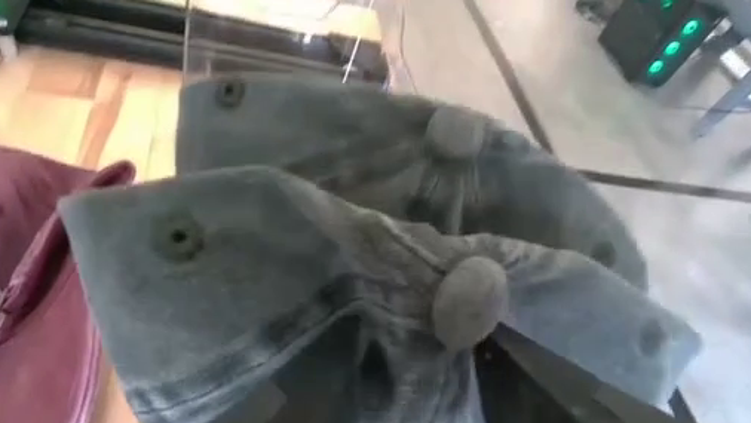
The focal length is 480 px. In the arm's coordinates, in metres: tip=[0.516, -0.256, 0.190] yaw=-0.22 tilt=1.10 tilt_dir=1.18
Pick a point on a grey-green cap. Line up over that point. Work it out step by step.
Grey-green cap: at (334, 254)
Spot straight below the gripper: (408, 348)
Offset right in the image ~ -0.023 m
Offset up in the image ~ 0.007 m
Image right, in the arm's axes = (cos(yaw), sin(yaw)) = (cos(-0.22), sin(-0.22)) = (0.976, -0.218)
Image up, in the arm's axes = (-sin(yaw), cos(yaw)) = (0.218, 0.976)
Move = offset right * image right + offset up * image up = -0.023 * (0.976, -0.218) + 0.007 * (0.218, 0.976) = (-0.021, 0.012) m
Target = tip + move = (0.516, -0.256) + (-0.021, 0.012) = (0.495, -0.244) m
Length of the move = sqrt((-0.021)**2 + 0.012**2) = 0.024 m
Lined up to begin with (within 0.02 m)? 0.024 >= 0.02, so no
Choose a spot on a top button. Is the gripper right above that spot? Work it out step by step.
Top button: at (468, 302)
Spot straight below the gripper: (408, 348)
Offset right in the image ~ 0.002 m
Offset up in the image ~ -0.004 m
Image right, in the arm's axes = (cos(yaw), sin(yaw)) = (cos(-0.22), sin(-0.22)) = (0.976, -0.218)
Image up, in the arm's axes = (-sin(yaw), cos(yaw)) = (0.218, 0.976)
Move = offset right * image right + offset up * image up = 0.002 * (0.976, -0.218) + (-0.004) * (0.218, 0.976) = (0.001, -0.004) m
Target = tip + move = (0.516, -0.256) + (0.001, -0.004) = (0.517, -0.260) m
Length of the move = sqrt(0.001**2 + (-0.004)**2) = 0.004 m
Lined up (within 0.02 m)? 0.004 < 0.02, so yes
